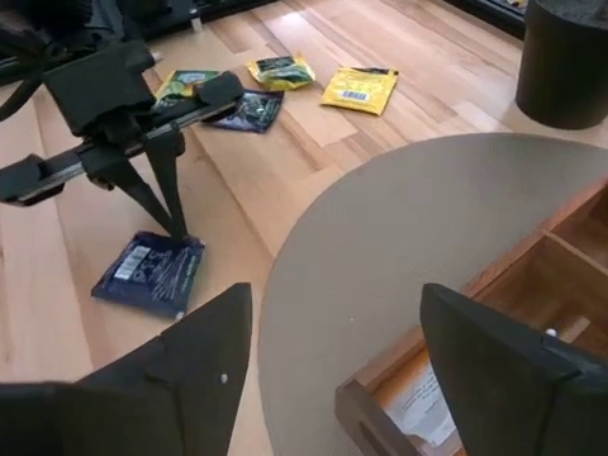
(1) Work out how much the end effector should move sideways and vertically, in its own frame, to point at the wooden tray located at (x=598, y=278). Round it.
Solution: 16 cm right, 5 cm down
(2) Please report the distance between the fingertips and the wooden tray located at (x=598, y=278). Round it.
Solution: 21 cm
